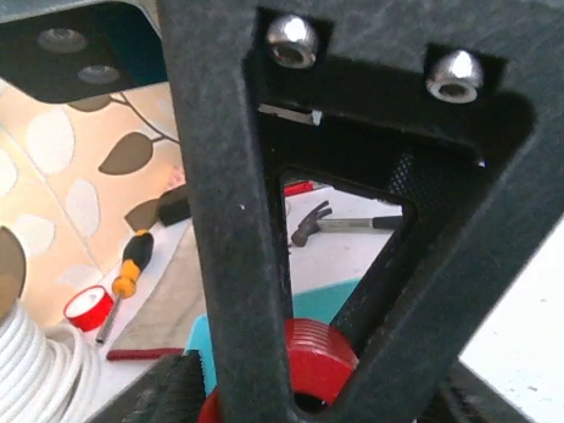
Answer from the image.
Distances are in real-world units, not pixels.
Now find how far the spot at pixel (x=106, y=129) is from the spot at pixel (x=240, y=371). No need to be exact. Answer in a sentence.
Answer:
From the spot at pixel (x=240, y=371) to the spot at pixel (x=106, y=129) it is 683 millimetres.
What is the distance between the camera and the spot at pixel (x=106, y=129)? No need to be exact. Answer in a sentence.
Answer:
The distance between the lens and the spot at pixel (x=106, y=129) is 681 millimetres.
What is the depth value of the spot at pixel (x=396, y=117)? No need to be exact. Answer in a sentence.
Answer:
From where the picture was taken, the spot at pixel (x=396, y=117) is about 60 millimetres away.
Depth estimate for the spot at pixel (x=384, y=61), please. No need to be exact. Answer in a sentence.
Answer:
From the viewpoint of this photo, the spot at pixel (x=384, y=61) is 51 millimetres away.
